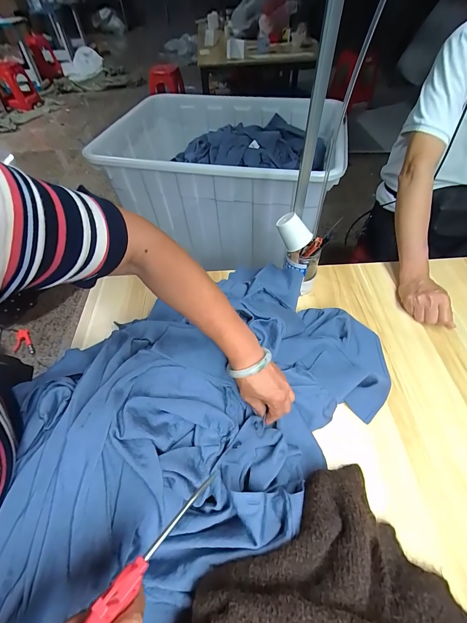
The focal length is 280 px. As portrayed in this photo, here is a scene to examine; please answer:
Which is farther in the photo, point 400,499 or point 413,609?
point 400,499

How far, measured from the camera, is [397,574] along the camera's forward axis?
36.6cm

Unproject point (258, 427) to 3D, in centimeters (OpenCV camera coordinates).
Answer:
(4.0, 18.3, 44.6)

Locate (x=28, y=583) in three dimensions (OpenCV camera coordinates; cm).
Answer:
(-20.9, 27.8, 28.9)

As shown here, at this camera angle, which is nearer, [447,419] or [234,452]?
[234,452]

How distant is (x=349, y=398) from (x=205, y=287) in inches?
13.25

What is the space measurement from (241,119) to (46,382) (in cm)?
141.0

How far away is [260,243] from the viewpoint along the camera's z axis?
1.199 m

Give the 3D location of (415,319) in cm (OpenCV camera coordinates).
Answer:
(40.3, 1.7, 62.7)

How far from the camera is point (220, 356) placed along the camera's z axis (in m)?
0.449

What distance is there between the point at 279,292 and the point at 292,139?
1.058 meters

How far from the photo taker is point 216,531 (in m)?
0.371

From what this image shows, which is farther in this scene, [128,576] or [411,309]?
[411,309]

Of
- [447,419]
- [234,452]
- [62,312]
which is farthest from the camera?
[62,312]

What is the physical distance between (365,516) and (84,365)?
18.84 inches

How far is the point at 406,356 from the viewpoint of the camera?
586 mm

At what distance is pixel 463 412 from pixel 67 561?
0.633m

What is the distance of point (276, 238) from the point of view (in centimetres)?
114.7

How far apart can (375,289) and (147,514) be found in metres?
0.646

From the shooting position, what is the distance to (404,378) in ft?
1.818

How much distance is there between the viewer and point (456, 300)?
64.9 cm

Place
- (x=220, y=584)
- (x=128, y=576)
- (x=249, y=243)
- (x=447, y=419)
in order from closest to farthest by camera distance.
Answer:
(x=128, y=576)
(x=220, y=584)
(x=447, y=419)
(x=249, y=243)

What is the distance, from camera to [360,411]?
0.502 meters
